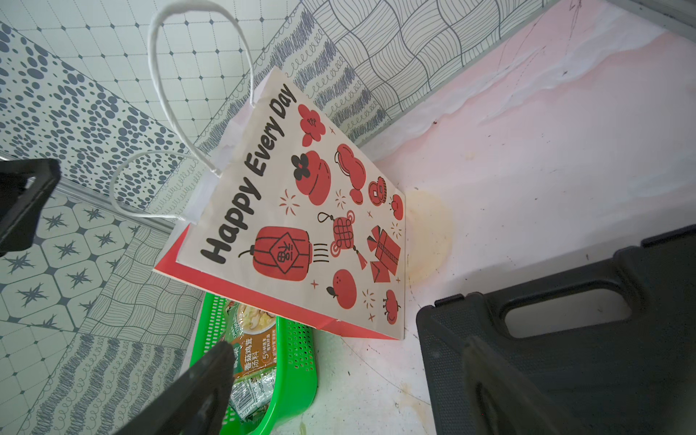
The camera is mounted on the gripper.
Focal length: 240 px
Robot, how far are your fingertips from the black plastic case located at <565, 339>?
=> Distance from the claw tips to the black plastic case located at <565, 339> is estimated at 6.8 in.
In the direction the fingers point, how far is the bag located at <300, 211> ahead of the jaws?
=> The gripper's remaining advance to be level with the bag located at <300, 211> is 5.7 in.
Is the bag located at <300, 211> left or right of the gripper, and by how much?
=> Lining my fingers up with the bag located at <300, 211> takes a sideways move of 1.7 in to the left.
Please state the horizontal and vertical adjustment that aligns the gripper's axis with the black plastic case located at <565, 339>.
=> To center the black plastic case located at <565, 339> on the tool axis, the gripper moves 6.0 in to the right and 2.4 in down.
